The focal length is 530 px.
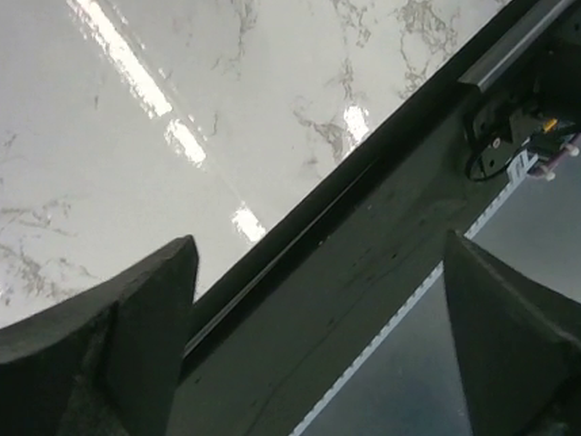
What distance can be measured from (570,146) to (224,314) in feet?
1.24

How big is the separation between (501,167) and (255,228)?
23.4 centimetres

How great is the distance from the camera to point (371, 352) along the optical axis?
43.1 cm

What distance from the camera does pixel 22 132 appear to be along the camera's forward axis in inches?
8.86

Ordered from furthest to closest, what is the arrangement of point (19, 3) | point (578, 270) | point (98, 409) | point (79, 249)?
1. point (578, 270)
2. point (79, 249)
3. point (19, 3)
4. point (98, 409)

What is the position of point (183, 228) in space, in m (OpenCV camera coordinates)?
(-0.057, 0.005, 0.289)

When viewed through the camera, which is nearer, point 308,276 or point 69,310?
point 69,310

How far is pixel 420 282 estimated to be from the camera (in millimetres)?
435

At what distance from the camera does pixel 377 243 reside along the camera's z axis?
15.17 inches

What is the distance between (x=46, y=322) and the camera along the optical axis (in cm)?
9.2

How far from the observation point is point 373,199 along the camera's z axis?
36.9 centimetres

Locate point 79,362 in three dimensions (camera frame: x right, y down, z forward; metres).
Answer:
(-0.032, 0.021, 0.083)

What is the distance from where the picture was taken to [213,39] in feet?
0.85

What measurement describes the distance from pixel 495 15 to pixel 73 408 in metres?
0.40

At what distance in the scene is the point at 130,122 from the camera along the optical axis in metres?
0.25

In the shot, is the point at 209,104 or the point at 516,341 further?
the point at 209,104

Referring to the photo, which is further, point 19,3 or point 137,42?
point 137,42

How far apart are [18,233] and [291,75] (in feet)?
0.52

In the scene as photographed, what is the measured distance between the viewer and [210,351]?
33.1cm

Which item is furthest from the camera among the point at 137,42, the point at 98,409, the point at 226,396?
the point at 226,396

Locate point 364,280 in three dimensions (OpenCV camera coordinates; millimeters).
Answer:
(55, 46, 391)

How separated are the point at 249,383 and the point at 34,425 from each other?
297 mm

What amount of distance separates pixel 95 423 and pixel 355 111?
27.3 centimetres
